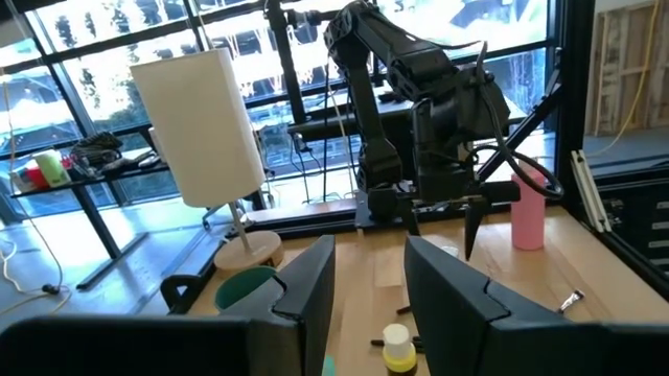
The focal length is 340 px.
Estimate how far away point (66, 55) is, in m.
3.26
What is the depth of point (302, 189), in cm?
304.8
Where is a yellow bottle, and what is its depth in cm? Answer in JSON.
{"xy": [397, 350], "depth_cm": 33.6}
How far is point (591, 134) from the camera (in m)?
3.12
